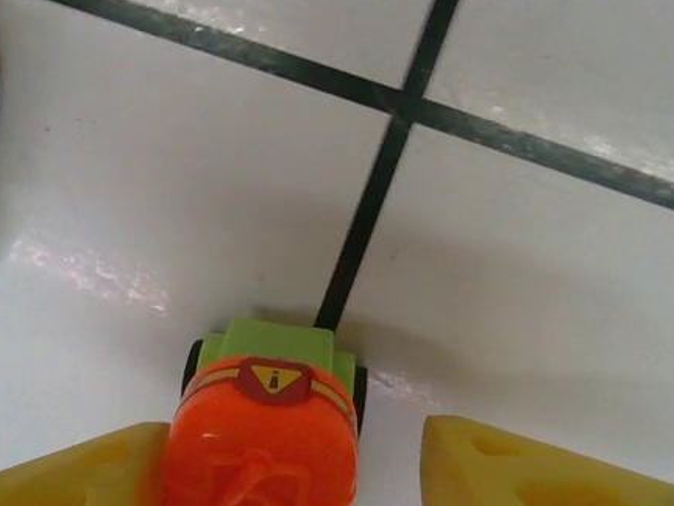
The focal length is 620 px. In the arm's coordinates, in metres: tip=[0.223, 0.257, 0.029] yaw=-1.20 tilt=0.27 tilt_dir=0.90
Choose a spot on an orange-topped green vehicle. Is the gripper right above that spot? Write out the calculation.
Orange-topped green vehicle: pixel (261, 477)
Spot straight below the gripper: (297, 452)
Gap right in the image ≈ -0.003 m
Gap up in the image ≈ 0.006 m, after correcting for the viewing angle (in raw pixels, the point is below the landing spot)
Image right, in the arm's axes = (cos(yaw), sin(yaw)) = (cos(-1.20), sin(-1.20)) = (0.362, -0.932)
Image up, in the arm's axes = (-sin(yaw), cos(yaw)) = (0.932, 0.362)
Move = gap right × image right + gap up × image up = -0.003 × (0.362, -0.932) + 0.006 × (0.932, 0.362) = (0.005, 0.005) m
Target = tip + move = (0.223, 0.257) + (0.005, 0.005) = (0.228, 0.262) m
Distance to move = √(0.005² + 0.005²) = 0.007 m
Lined up (within 0.02 m)? 0.007 < 0.02, so yes
